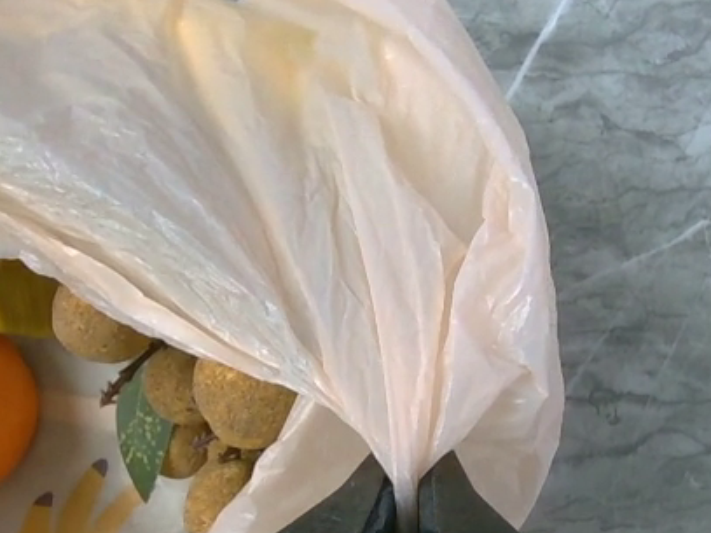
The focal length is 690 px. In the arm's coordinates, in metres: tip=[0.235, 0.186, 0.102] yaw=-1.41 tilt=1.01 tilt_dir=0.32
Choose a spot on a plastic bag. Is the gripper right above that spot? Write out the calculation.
Plastic bag: at (280, 179)
Spot straight below the gripper: (492, 446)
Offset right in the picture ≈ -0.032 m
Offset up in the picture ≈ 0.062 m
Picture right, in the arm's axes = (cos(yaw), sin(yaw)) = (cos(-1.41), sin(-1.41)) = (0.160, -0.987)
Picture up, in the arm's axes = (-sin(yaw), cos(yaw)) = (0.987, 0.160)
Move = offset right × picture right + offset up × picture up = -0.032 × (0.160, -0.987) + 0.062 × (0.987, 0.160) = (0.056, 0.042) m
New position = tip + move = (0.235, 0.186) + (0.056, 0.042) = (0.291, 0.228) m
Distance to move = √(0.056² + 0.042²) = 0.070 m
Lined up (within 0.02 m)? 0.070 ≥ 0.02, so no
